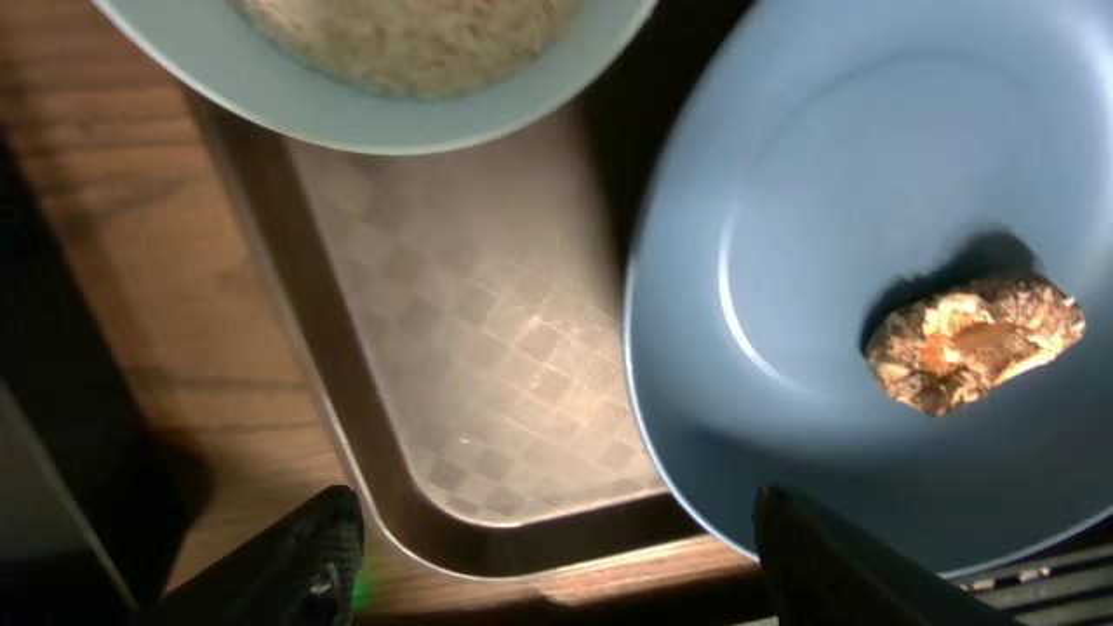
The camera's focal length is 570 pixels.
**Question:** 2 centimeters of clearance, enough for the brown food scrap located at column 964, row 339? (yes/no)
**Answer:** No

